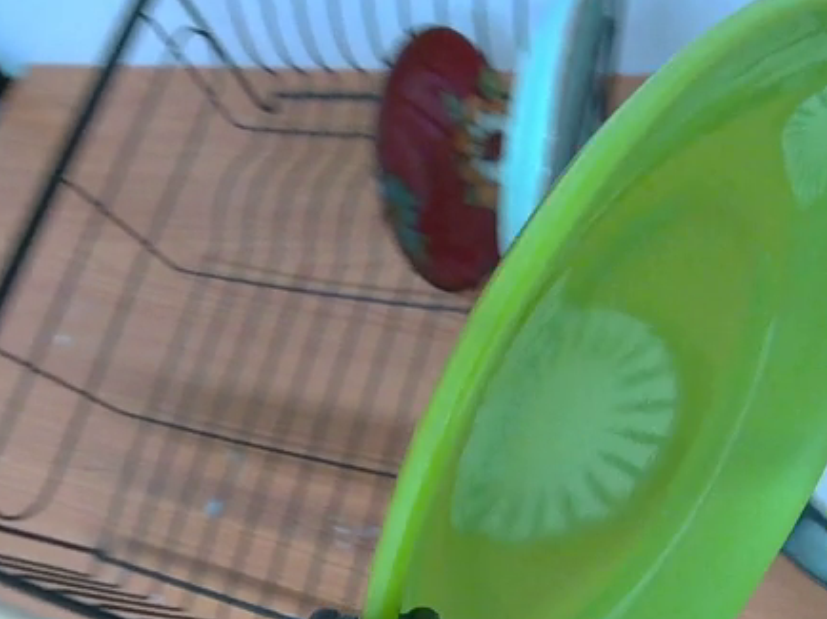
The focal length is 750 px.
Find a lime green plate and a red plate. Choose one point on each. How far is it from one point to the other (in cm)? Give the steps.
Lime green plate: at (627, 435), depth ≈ 14.7 cm
Red plate: at (446, 98), depth ≈ 45.4 cm
Difference in the image plane ≈ 18.5 cm
Depth difference = 45.4 − 14.7 = 30.7 cm
Distance = √(difference in the image plane² + depth difference²) = √(18.5² + 30.7²) = 35.8 cm
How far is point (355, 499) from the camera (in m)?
0.479
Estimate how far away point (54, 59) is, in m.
0.760
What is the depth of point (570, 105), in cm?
33.6
